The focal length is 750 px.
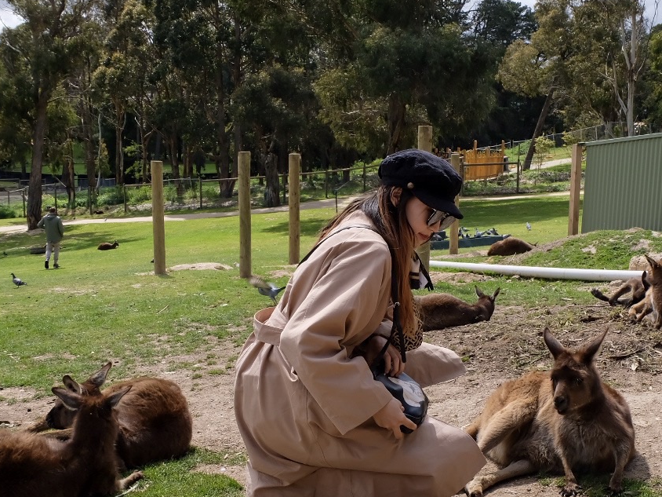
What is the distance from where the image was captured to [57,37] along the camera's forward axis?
135 ft

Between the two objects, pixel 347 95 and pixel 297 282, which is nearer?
pixel 297 282

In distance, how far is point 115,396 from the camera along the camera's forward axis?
5.34 metres

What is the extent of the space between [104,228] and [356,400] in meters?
37.1

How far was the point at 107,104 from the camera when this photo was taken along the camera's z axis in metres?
59.1

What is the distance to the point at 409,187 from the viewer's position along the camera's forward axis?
12.5 ft

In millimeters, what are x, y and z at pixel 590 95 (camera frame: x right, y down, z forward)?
(17199, -10212, 50974)

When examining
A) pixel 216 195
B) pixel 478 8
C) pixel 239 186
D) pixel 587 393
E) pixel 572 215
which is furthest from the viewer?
pixel 478 8

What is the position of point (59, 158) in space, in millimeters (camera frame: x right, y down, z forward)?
(-20126, -6622, 54384)

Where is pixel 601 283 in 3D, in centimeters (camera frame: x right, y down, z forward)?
(437, 55, 1253)

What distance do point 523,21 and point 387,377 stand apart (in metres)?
74.4

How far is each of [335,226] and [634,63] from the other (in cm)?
4602

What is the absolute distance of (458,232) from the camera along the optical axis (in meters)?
20.2

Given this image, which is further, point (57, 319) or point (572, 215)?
point (572, 215)

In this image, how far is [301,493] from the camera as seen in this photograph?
4.19 meters

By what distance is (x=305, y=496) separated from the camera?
13.8 feet

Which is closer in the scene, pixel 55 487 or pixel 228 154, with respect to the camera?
pixel 55 487

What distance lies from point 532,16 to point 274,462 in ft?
244

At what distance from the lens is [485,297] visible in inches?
393

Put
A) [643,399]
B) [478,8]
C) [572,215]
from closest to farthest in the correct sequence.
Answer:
[643,399], [572,215], [478,8]

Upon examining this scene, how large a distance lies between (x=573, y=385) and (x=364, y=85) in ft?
102

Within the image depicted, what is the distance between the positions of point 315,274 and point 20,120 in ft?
146

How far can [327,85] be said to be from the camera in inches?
1474
